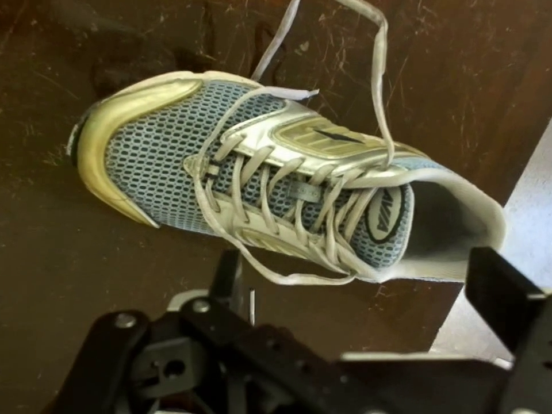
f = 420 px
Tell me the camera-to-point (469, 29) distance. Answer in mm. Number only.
330
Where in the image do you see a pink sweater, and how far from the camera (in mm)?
No pink sweater in view.
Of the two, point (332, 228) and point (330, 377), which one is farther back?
point (332, 228)
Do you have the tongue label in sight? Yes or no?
Yes.
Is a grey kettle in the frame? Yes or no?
No.
